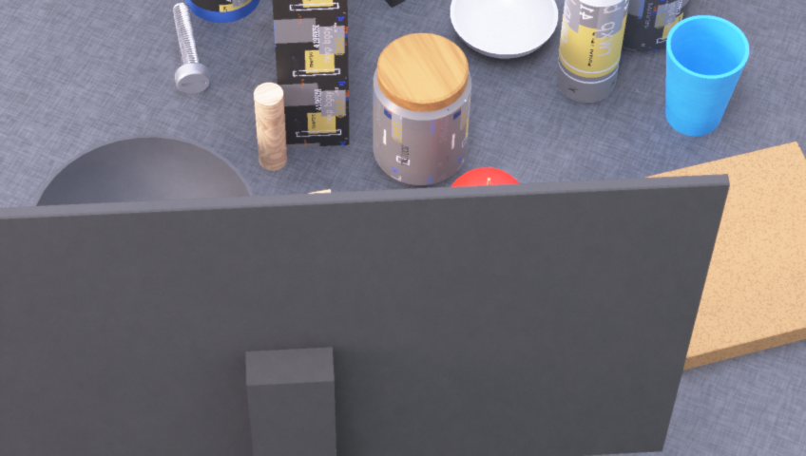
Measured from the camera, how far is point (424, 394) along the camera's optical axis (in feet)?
4.290

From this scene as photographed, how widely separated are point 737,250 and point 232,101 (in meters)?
0.455

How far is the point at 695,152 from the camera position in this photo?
1.694 m

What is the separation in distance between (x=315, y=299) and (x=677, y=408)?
0.448m

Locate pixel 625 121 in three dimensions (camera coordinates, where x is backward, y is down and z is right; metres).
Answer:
(-1.712, -0.093, 0.194)

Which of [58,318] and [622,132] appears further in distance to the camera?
[622,132]

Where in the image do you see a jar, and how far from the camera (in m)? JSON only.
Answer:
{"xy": [421, 108], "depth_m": 1.582}

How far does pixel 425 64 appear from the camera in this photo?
1597 mm

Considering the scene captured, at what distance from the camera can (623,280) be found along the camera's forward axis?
1.210 m

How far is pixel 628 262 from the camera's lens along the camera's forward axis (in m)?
1.194

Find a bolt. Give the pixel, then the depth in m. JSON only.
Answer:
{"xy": [190, 67], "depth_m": 1.700}

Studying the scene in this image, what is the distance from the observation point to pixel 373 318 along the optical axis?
122.6cm

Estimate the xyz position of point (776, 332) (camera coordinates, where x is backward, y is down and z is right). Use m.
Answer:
(-1.565, 0.083, 0.297)

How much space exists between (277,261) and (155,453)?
245 mm

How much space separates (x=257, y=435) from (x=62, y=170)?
15.98 inches

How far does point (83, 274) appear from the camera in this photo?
1.164 m

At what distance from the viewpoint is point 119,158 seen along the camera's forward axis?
162.5 centimetres

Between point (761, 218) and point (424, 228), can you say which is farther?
point (761, 218)
